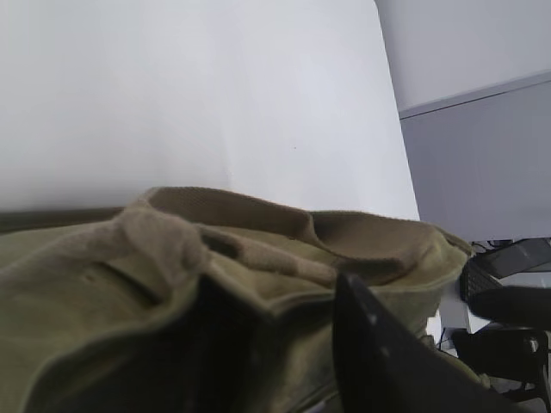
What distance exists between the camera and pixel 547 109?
1.146 meters

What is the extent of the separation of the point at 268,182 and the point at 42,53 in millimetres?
217

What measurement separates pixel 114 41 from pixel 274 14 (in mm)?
215

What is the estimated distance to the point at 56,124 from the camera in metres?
0.266

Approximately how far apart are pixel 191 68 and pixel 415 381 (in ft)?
1.097

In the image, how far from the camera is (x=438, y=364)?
75mm

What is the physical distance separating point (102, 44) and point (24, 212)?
0.424 feet

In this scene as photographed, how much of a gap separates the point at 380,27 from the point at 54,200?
0.598 meters

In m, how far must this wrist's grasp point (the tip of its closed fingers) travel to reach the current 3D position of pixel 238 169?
0.272

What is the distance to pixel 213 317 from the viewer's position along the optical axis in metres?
0.092

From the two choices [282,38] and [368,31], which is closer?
[282,38]

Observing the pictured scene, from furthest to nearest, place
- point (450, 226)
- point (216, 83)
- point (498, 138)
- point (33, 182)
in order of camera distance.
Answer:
point (450, 226), point (498, 138), point (216, 83), point (33, 182)

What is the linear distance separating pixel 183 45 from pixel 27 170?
0.555ft

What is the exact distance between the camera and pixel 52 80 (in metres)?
0.268

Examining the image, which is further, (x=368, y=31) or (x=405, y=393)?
(x=368, y=31)

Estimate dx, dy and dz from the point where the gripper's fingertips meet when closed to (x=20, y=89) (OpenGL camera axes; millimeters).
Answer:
(-153, 93, -132)

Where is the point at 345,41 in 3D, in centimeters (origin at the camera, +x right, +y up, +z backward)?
(9.8, 21.0, -59.2)

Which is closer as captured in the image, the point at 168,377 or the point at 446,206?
the point at 168,377

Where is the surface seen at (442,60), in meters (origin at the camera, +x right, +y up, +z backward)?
(0.276, 0.219, -0.708)

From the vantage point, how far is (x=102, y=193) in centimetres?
28.1

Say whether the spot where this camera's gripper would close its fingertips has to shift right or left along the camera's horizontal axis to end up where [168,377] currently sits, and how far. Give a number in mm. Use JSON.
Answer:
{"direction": "left", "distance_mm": 20}

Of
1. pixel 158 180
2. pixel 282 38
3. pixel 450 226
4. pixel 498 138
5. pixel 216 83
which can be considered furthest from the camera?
pixel 450 226

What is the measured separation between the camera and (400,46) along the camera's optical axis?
0.738 m

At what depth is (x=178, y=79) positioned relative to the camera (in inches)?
13.64

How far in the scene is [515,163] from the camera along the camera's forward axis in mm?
1214

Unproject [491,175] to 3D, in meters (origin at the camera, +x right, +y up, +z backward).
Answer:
(0.635, 0.048, -1.257)

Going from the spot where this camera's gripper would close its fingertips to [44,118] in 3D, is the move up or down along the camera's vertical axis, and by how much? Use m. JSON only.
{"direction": "up", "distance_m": 0.077}
